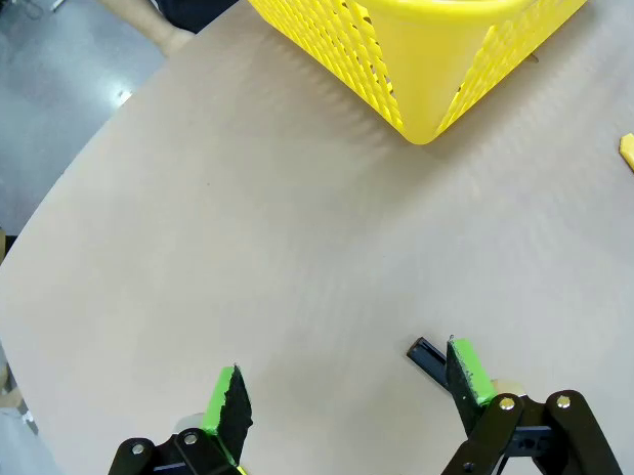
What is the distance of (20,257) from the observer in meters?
0.319

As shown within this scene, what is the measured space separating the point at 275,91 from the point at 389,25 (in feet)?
0.610

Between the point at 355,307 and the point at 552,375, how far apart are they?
0.488 ft

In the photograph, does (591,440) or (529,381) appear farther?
(529,381)

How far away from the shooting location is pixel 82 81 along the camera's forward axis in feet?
5.136

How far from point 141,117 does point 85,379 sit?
24.9cm

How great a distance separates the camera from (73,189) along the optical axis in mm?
311

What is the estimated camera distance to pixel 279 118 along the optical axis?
0.273 meters

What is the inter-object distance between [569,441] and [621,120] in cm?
28.2

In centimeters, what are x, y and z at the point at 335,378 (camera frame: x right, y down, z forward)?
(1.2, 9.5, 23.7)

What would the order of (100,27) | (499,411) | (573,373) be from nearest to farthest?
1. (499,411)
2. (573,373)
3. (100,27)

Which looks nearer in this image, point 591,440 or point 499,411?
point 591,440

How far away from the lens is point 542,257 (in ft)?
0.723

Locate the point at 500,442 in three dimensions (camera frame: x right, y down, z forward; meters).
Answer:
(0.042, 0.047, 0.069)

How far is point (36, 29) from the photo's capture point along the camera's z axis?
1839mm

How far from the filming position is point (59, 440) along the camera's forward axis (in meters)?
0.279

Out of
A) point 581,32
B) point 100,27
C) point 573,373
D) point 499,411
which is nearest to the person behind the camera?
point 499,411

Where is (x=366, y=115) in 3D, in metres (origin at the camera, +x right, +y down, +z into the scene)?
(0.036, -0.089, 0.259)

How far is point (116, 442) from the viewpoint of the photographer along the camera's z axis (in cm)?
26.4

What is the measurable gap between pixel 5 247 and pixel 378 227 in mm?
1703

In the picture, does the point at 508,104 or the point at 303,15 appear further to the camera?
the point at 508,104

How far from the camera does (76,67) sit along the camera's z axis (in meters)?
1.606

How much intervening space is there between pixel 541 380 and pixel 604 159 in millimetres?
171
